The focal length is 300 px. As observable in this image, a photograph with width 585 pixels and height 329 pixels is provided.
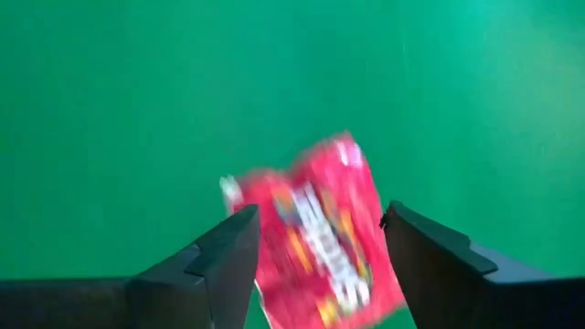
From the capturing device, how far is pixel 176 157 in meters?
0.146

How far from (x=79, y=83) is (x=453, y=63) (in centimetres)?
19.7

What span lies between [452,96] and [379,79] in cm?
4.0

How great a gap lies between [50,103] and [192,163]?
78 mm

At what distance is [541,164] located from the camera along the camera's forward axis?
0.506 ft

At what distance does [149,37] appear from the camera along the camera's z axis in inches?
6.11

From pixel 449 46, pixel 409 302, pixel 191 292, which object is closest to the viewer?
pixel 191 292

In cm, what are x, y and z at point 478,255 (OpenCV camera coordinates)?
(4.1, 2.0, 6.6)

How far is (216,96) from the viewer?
5.97 inches

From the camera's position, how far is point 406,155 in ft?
0.496

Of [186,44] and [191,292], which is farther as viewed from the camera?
[186,44]

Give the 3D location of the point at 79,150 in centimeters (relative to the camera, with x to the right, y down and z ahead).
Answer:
(-10.7, -0.7, 14.4)

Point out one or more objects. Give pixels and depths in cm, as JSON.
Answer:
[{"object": "red packet", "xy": [314, 232], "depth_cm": 13.9}]

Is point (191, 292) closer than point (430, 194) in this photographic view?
Yes

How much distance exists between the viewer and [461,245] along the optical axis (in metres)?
0.071

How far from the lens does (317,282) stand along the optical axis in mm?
135

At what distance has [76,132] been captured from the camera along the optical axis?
145 mm

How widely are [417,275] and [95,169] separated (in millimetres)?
148
